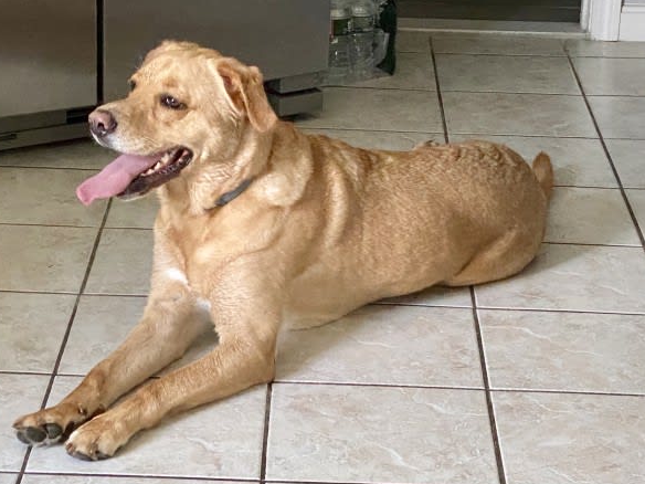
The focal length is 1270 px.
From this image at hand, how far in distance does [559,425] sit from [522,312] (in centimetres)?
48

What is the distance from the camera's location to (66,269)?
118 inches

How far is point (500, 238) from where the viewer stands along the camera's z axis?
2908 millimetres

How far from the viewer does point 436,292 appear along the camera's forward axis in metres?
2.94

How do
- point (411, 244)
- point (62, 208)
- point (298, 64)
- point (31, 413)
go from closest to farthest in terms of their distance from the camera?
point (31, 413) < point (411, 244) < point (62, 208) < point (298, 64)

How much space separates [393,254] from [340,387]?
37 cm

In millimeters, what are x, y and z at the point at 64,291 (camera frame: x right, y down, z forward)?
(-583, 111, 2876)

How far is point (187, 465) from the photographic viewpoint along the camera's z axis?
2.26 m

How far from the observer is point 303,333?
9.02 ft

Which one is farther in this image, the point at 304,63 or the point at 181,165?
the point at 304,63

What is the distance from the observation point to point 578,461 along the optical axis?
7.58ft

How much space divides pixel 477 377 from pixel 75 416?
810 mm

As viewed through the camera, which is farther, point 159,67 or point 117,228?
point 117,228

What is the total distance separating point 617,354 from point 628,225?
0.70m

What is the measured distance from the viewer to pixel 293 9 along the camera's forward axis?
381cm

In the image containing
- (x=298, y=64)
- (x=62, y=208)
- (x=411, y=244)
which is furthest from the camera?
(x=298, y=64)

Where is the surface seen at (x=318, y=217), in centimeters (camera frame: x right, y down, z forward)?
(-1, -5, 267)

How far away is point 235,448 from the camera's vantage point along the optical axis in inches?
91.3

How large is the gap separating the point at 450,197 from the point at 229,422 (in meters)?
0.77

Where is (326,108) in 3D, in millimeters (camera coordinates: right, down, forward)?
(12, -423, 4054)

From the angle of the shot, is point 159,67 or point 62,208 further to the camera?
point 62,208

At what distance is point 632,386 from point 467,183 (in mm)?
599

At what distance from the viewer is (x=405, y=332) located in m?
2.75
